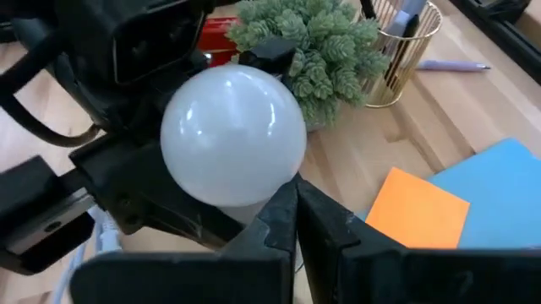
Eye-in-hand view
(1) To keep a napkin apart from the orange note, which side of the photo, left or right, should it be placed on?
Solution: Left
(2) If the camera rolled a half turn around its lens axis, which side of the image would the orange note be on, left or right?
Solution: Left
(3) Suppose the spiky green potted plant is to be moved into the bulb's column of the photo. Is the needed shift toward the right?
Solution: No
(4) If I'm facing the camera, should I look to my left or right of the bulb to find the spiky green potted plant?
Solution: Left
(5) If the rule is 'grab the spiky green potted plant unless it is farther from the camera than the bulb', should the spiky green potted plant be grabbed?
Solution: No
(6) Does the spiky green potted plant miss out on being the less distant of it and the bulb from the lens?
Solution: Yes
